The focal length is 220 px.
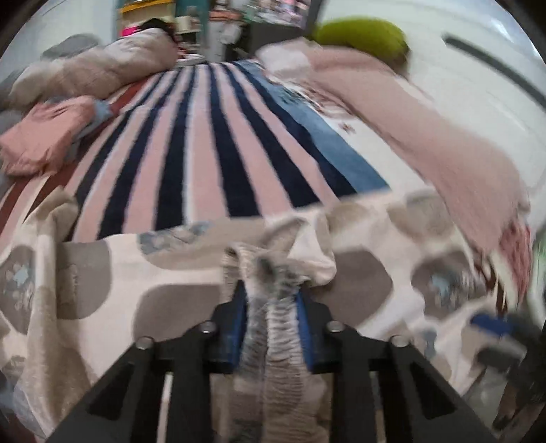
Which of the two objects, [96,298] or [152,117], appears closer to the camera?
[96,298]

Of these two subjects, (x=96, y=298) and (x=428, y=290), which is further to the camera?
(x=428, y=290)

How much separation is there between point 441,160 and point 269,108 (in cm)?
35.8

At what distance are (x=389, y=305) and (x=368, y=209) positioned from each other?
0.086 m

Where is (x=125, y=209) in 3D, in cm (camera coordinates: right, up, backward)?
(-15.7, 1.4, -19.1)

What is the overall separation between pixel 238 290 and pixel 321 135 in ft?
1.082

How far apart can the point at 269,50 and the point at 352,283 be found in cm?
111.8

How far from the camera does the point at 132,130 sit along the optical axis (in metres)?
0.321

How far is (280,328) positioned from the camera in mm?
100

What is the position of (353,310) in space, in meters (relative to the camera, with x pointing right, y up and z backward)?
(0.058, -0.064, -0.137)

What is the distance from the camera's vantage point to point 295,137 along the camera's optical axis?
33.4 cm

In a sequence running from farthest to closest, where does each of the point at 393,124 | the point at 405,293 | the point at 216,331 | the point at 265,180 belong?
the point at 393,124
the point at 265,180
the point at 405,293
the point at 216,331

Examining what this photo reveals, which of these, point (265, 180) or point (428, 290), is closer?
point (428, 290)

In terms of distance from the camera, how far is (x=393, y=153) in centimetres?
34.8

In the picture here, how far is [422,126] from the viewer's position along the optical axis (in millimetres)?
333

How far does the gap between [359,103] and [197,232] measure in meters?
0.478

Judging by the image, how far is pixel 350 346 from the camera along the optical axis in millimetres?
63

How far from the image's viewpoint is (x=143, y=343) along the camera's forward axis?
0.199ft

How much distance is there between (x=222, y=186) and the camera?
0.229 m

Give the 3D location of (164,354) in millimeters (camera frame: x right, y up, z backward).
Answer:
(-40, -48, -60)

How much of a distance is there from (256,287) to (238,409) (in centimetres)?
7.4

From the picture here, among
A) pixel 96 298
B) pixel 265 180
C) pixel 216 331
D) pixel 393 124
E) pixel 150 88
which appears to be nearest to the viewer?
pixel 216 331

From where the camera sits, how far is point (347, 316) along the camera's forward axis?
5.30 inches
